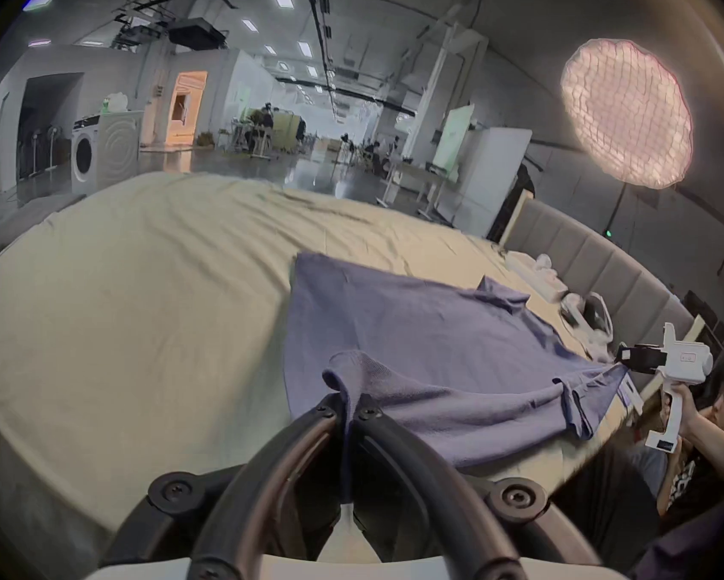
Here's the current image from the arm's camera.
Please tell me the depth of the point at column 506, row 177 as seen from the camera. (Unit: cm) 251.9 cm.
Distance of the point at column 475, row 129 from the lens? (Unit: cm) 339.1 cm.
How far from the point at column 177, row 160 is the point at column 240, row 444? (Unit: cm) 527.3 cm.
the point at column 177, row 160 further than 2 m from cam Yes.
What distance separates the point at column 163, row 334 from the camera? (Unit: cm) 22.0 cm.
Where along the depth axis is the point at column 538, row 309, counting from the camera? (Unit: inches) 26.3 in.
